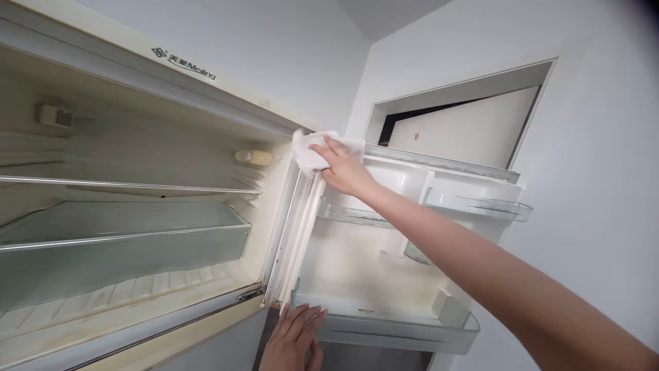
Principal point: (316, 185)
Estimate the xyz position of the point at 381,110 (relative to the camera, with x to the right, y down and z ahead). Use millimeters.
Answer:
(533, -820, 1308)

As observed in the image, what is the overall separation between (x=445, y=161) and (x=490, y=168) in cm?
12.0

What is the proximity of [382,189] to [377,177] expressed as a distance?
0.148 m

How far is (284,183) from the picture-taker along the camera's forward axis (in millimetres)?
419

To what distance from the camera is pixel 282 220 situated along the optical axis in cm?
43.0

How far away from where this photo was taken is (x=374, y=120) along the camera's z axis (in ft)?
4.324

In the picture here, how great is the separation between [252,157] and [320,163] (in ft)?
1.000

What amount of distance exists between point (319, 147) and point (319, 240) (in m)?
0.295

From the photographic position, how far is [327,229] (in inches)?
15.67

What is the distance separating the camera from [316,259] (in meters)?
0.408

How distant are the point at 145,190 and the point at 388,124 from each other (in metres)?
1.684

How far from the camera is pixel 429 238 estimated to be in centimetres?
17.9

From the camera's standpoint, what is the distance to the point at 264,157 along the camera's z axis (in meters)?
0.474

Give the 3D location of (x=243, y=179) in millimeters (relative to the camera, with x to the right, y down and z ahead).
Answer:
(-278, -33, 607)

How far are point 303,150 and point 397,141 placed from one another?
1422mm

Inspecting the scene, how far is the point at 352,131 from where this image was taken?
1337 millimetres

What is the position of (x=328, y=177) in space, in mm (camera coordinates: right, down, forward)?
(20, -18, 255)

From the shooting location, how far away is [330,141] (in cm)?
29.2
